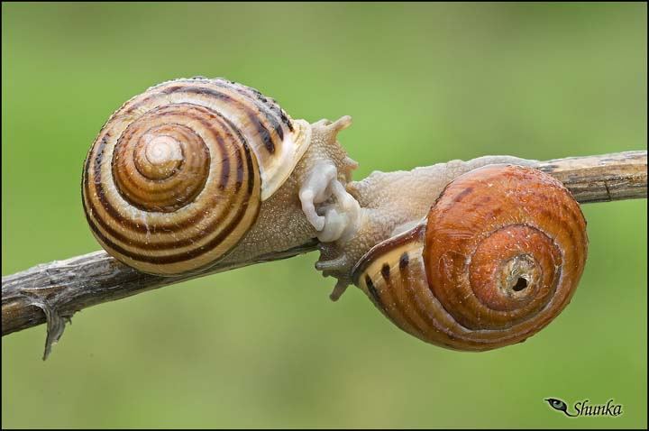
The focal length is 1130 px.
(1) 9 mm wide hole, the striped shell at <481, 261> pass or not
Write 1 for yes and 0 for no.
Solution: 0
